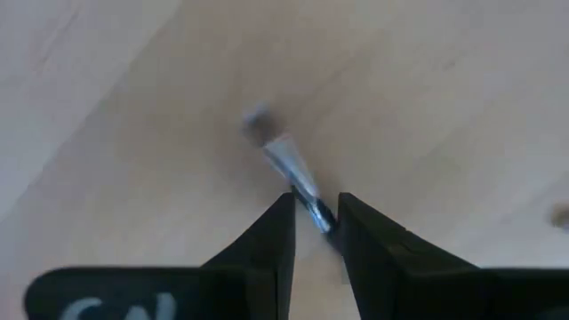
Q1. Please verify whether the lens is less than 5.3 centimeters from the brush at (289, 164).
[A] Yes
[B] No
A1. B

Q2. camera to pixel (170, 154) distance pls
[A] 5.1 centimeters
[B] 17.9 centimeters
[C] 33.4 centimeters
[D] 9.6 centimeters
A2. D

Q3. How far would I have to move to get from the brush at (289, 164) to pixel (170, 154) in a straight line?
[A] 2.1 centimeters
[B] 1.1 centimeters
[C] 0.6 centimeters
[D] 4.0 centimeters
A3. D

